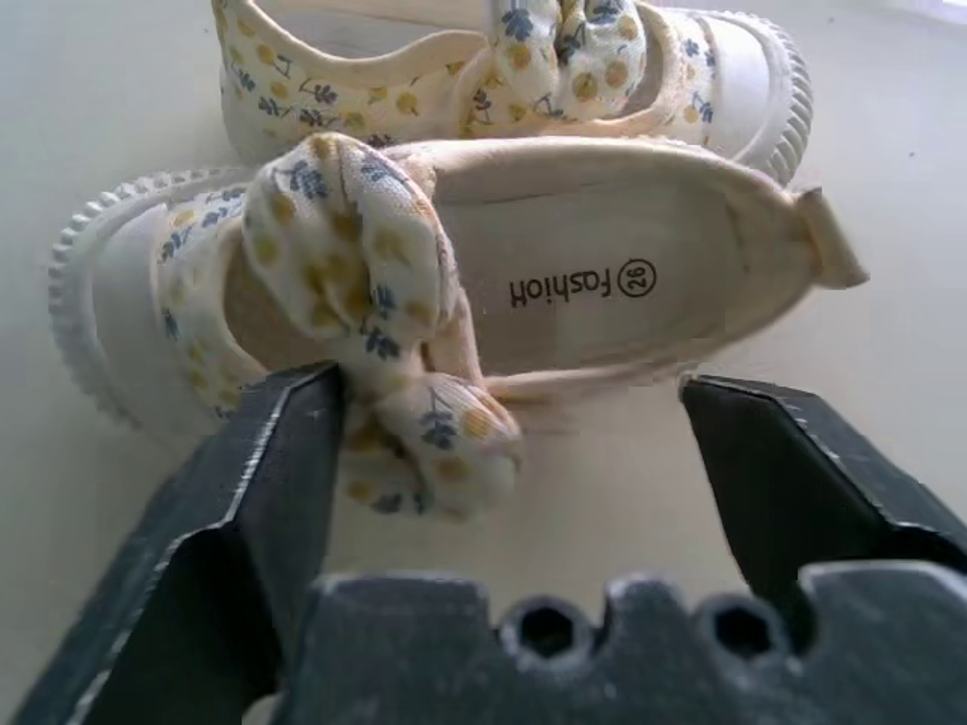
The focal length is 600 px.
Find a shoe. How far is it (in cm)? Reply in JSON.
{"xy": [716, 82], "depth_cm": 14.6}
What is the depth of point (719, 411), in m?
0.10
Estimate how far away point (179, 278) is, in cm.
11.1
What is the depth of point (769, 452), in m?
0.08
